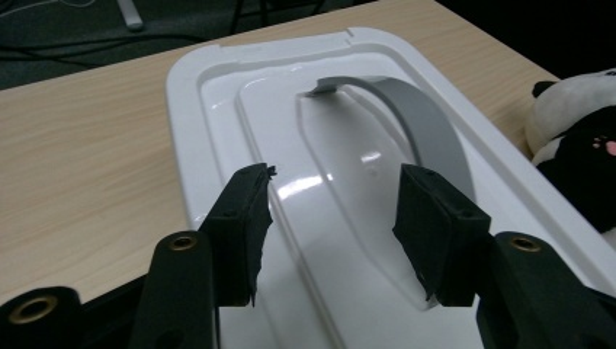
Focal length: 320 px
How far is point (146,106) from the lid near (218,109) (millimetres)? They're about 216 mm apart.
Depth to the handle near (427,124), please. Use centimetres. 13.7 cm, roughly.
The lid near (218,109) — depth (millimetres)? About 174 mm from the camera.
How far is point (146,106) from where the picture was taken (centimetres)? Looks like 34.4 cm.
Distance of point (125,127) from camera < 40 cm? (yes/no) yes
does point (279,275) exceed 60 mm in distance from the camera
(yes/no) yes
